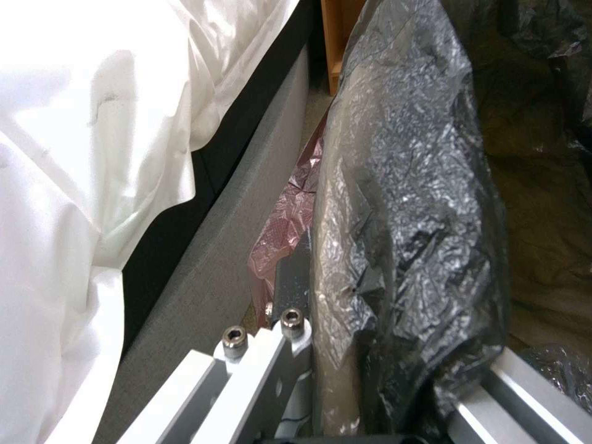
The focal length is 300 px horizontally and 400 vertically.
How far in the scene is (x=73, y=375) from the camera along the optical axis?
0.829 ft

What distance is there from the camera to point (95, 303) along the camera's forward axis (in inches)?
10.93

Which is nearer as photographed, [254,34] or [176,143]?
[176,143]

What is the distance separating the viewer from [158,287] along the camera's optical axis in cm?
46.2

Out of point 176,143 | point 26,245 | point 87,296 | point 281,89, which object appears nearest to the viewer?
point 26,245

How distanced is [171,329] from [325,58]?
3.042 ft

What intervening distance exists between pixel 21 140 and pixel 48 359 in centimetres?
12.9

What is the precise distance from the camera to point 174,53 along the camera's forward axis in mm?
315

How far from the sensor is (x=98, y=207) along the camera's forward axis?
27.2 cm

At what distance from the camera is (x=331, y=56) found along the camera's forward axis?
3.467ft

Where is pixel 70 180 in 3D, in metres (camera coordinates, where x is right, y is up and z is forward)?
(-0.188, 0.028, 0.253)

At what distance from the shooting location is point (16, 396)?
0.205 m

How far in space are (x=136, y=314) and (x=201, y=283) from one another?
126 millimetres

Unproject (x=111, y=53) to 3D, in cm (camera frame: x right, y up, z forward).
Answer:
(-16.5, 11.6, 27.0)

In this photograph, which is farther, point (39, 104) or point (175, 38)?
point (175, 38)

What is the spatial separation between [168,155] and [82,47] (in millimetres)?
102

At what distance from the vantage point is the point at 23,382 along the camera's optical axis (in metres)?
0.209
